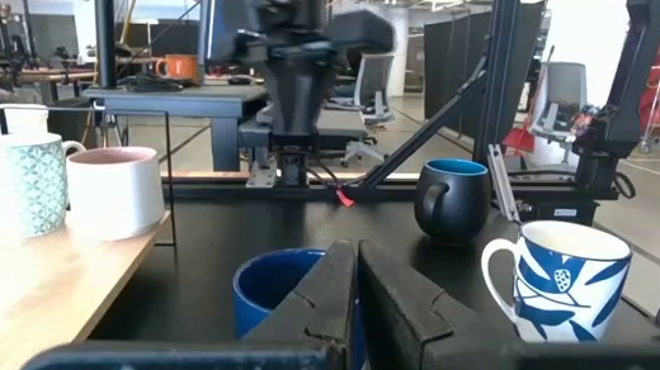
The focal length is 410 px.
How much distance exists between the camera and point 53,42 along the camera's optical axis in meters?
4.342

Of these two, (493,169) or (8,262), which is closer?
(8,262)

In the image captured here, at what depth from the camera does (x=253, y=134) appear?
1.016 m

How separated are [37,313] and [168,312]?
0.125m

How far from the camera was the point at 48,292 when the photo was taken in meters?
0.351

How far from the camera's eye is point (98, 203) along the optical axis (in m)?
0.434

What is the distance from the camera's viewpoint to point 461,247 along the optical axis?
0.588 metres

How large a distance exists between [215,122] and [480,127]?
70.0cm

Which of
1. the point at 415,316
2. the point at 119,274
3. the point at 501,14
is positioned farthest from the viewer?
the point at 501,14

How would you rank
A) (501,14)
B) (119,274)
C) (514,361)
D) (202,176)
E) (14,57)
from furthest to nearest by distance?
(14,57) → (202,176) → (501,14) → (119,274) → (514,361)

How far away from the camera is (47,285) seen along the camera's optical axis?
0.362 m

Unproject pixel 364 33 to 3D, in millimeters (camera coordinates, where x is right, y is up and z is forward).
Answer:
(28, 123, 333)

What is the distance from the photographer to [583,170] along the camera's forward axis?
0.717m

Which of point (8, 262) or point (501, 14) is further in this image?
point (501, 14)

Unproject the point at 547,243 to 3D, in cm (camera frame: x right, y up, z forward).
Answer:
(18.5, -5.0, 35.3)

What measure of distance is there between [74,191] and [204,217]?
248 millimetres

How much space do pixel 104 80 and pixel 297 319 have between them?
4.274 feet

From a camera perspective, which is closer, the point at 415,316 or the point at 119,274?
the point at 415,316

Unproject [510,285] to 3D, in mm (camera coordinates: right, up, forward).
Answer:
(217, -121, 498)

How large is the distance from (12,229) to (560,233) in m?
0.564

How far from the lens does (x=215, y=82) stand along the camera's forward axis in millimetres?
1423

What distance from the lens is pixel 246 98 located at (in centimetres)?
111.7

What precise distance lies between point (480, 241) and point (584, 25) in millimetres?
4137
